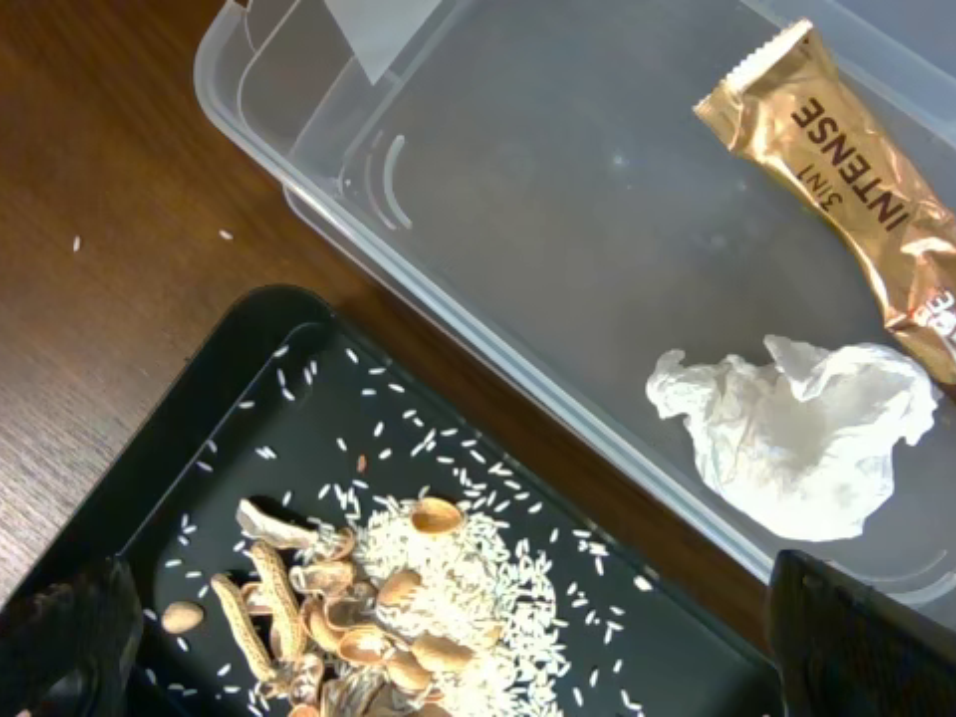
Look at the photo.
Measured from the fingertips, the scraps near column 357, row 596 is 0.182 m away.
